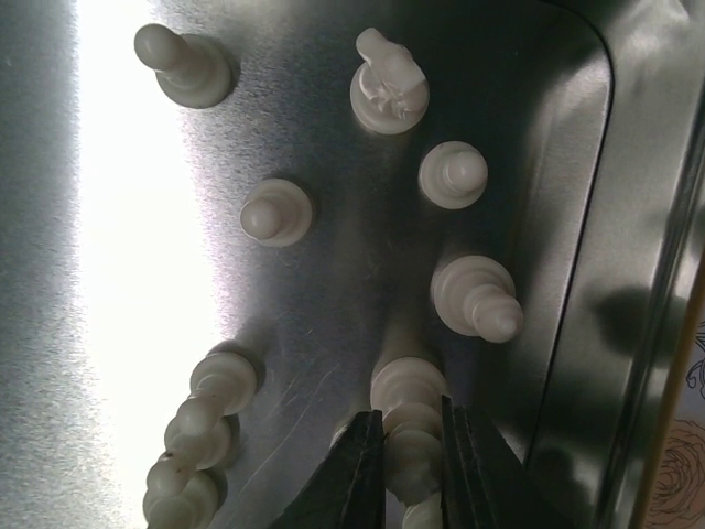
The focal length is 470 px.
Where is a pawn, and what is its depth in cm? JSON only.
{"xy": [186, 60], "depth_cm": 9.6}
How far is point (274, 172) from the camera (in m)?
0.11
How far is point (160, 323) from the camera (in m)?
0.12
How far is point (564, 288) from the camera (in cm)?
12.3
